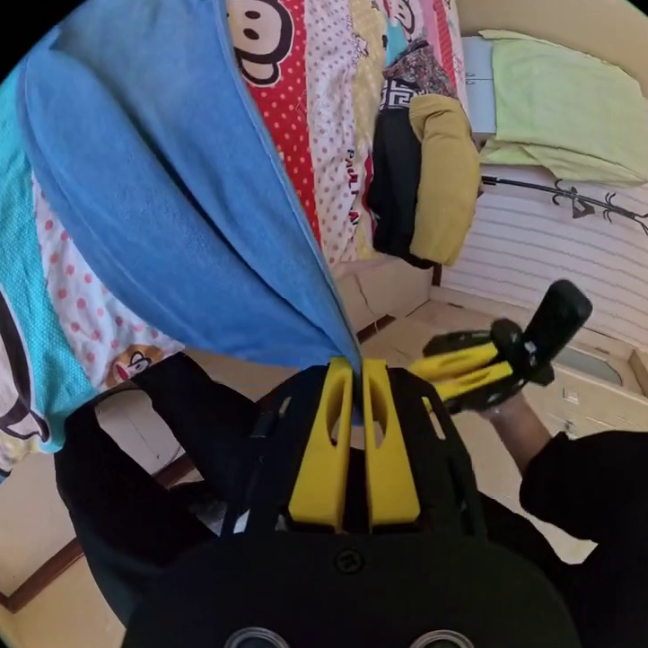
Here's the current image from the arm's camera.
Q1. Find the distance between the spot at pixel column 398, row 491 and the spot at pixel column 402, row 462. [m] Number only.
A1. 0.010

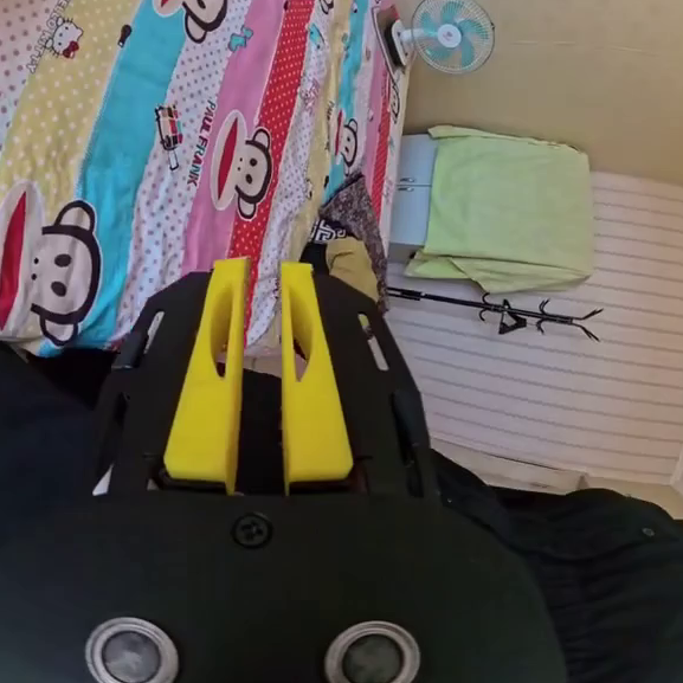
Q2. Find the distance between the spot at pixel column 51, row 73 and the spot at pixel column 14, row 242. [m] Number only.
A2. 0.227

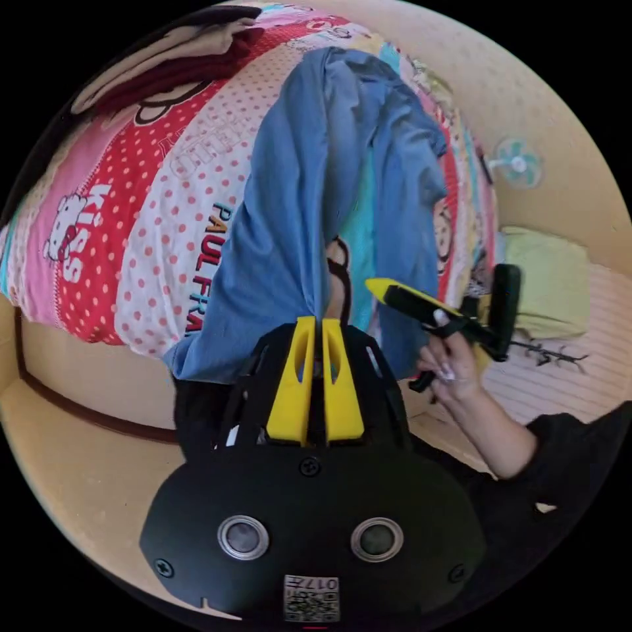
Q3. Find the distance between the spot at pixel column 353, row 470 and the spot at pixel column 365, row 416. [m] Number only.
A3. 0.024

